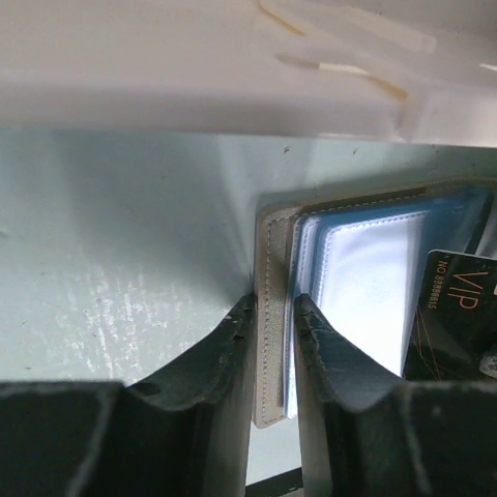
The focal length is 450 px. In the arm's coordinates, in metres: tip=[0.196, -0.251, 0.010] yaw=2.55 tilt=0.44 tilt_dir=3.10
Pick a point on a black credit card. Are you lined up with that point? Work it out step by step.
Black credit card: pixel (485, 294)
Going straight down, the gripper lands at: (271, 305)
Gap right in the image: about 0.069 m
Gap up in the image: about 0.002 m
Image right, in the arm's axes = (cos(yaw), sin(yaw)) = (cos(2.55), sin(2.55)) = (-0.830, 0.558)
Image up, in the arm's axes = (-sin(yaw), cos(yaw)) = (-0.558, -0.830)
Move = gap right * image right + gap up * image up = 0.069 * (-0.830, 0.558) + 0.002 * (-0.558, -0.830) = (-0.058, 0.037) m
New position = tip + move = (0.196, -0.251) + (-0.058, 0.037) = (0.138, -0.214) m
Distance to move = sqrt((-0.058)^2 + 0.037^2) = 0.069 m
Lined up (within 0.02 m)? 0.069 >= 0.02, so no
